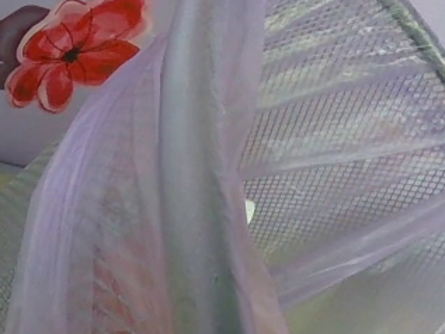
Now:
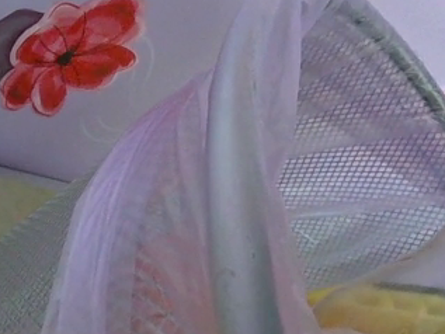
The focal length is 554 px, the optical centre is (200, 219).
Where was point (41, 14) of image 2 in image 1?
[47, 11]
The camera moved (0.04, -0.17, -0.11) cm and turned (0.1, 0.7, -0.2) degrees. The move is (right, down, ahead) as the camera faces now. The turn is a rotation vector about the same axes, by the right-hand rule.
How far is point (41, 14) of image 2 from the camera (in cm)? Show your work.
Same point in image 1: (47, 11)
Lens distortion: small
Corrected for the turn = (47, 11) rotated by (-0.1, -0.7, 0.2) degrees = (41, 11)
Parallax in y = 11 − 14 = -3 px, too small to triangulate
Depth by eye ≈ 29.9 cm
